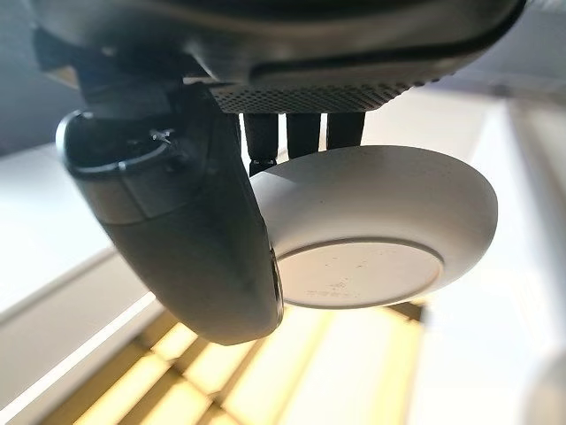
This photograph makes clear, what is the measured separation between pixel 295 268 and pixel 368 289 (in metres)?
0.051

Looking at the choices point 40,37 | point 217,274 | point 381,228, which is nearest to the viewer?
point 40,37

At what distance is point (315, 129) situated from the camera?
121mm

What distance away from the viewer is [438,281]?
13.7 cm

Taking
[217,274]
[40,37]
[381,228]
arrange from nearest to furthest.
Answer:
[40,37], [217,274], [381,228]

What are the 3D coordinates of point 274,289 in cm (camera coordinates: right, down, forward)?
(-0.3, 2.2, 8.6)

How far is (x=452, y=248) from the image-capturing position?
0.115 metres

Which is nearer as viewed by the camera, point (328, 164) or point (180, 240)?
point (180, 240)

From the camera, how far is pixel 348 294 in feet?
0.513

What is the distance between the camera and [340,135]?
0.119 meters

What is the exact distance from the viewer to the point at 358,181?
0.101 meters

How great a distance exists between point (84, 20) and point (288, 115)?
0.288 feet

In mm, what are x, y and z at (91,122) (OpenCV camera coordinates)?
(-38, -20, 53)

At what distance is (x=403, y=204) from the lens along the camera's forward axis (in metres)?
0.101

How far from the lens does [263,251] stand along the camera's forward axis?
0.073m

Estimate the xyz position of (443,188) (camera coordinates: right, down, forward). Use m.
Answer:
(0.062, -0.013, 0.103)

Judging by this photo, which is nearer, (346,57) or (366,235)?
(346,57)

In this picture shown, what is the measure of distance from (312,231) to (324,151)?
0.032 meters

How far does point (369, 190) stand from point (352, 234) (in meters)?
0.018

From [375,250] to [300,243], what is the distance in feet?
0.105

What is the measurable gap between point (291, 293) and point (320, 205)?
0.069m

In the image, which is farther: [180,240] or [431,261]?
[431,261]

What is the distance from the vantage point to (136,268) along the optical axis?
2.70 inches
